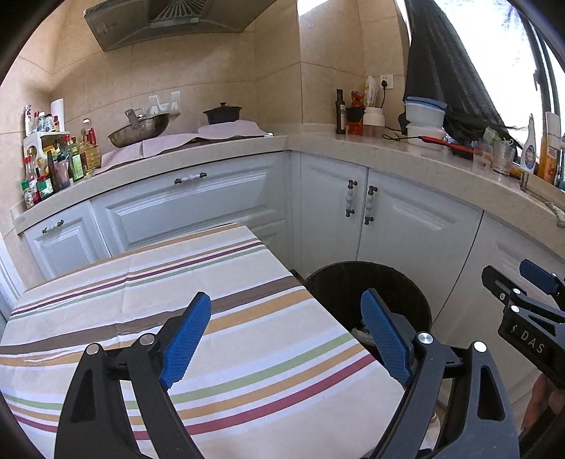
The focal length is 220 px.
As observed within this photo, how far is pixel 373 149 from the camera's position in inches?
19.26

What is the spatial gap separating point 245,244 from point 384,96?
1072 mm

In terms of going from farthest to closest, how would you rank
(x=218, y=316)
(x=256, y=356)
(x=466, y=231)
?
1. (x=466, y=231)
2. (x=218, y=316)
3. (x=256, y=356)

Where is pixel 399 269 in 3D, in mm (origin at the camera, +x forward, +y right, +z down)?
(559, 328, 95)

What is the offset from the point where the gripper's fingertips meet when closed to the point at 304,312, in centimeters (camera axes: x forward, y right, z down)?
(14.9, 2.5, 6.7)

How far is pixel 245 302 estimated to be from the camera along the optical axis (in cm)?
30.0

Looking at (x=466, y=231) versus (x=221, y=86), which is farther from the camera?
(x=221, y=86)

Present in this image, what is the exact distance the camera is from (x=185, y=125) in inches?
40.94

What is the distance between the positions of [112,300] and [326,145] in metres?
0.698

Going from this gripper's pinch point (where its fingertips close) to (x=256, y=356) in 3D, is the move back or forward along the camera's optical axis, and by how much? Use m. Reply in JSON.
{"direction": "forward", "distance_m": 0.091}

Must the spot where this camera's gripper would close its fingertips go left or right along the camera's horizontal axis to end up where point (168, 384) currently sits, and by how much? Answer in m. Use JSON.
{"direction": "left", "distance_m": 0.042}

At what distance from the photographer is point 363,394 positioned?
0.169 meters

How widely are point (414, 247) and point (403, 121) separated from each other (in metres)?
0.686

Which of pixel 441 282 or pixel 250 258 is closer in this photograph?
pixel 250 258

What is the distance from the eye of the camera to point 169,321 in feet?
0.265

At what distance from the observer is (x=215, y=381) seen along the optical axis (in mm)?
189

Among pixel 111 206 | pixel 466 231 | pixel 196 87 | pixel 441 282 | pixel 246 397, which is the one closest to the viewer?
pixel 246 397

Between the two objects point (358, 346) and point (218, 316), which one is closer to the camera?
point (358, 346)

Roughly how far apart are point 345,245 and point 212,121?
82.1 centimetres

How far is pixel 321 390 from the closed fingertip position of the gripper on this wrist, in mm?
138

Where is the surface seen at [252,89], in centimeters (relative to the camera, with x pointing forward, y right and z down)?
(112.7, -21.3, -93.6)

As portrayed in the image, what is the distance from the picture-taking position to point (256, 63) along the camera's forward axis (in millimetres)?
1030

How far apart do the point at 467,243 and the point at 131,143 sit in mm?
1180

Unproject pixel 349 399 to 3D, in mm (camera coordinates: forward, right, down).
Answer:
(167, 64, 165)

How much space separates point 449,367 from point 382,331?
0.121ft

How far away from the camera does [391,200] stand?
20.67 inches

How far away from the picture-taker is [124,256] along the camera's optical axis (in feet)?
1.324
